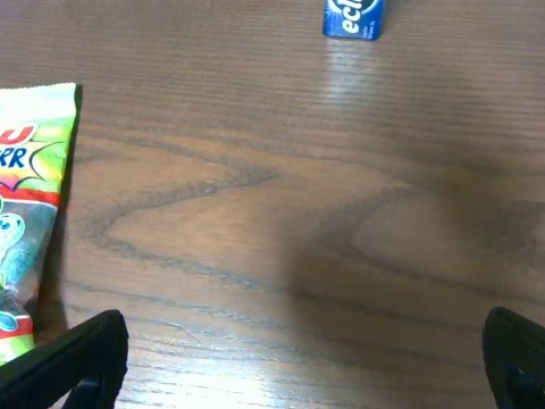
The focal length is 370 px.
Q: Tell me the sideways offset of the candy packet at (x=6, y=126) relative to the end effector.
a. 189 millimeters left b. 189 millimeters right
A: a
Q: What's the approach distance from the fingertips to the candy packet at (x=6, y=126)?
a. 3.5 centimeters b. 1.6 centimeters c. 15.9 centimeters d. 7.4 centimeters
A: c
